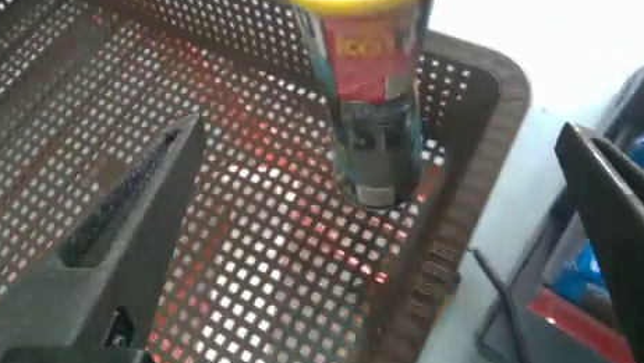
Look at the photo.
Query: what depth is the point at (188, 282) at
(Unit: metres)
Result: 0.337 metres
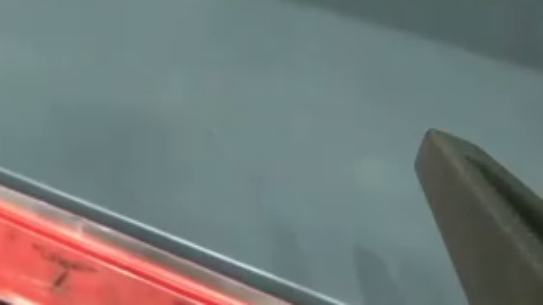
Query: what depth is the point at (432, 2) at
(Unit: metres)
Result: 0.315 metres
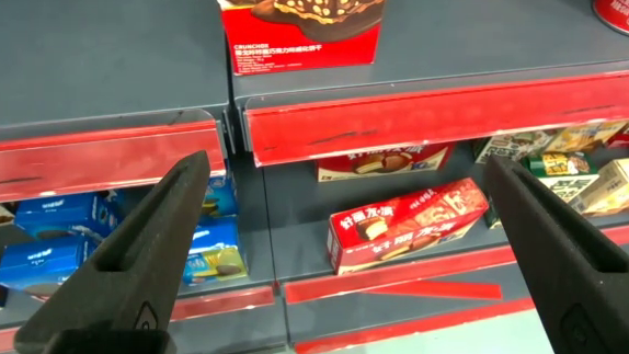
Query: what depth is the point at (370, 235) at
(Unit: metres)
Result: 0.471 metres
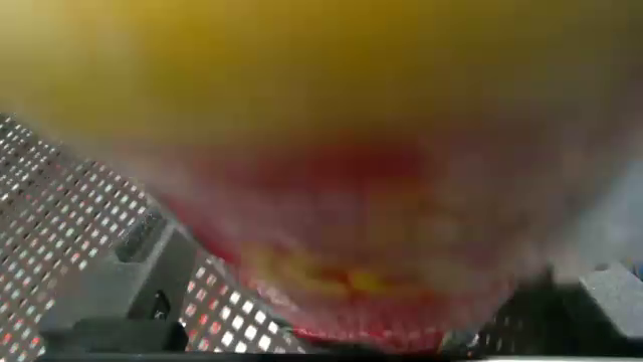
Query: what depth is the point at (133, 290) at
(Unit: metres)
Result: 0.073 metres
